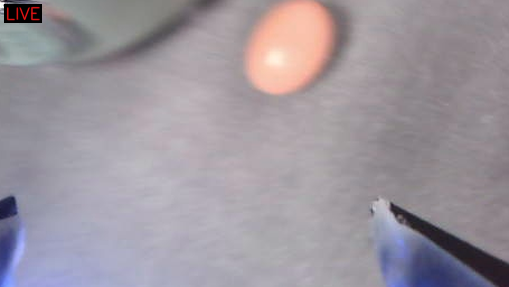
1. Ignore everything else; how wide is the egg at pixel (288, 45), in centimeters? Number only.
6.0
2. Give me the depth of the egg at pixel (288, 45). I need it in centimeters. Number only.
28.2
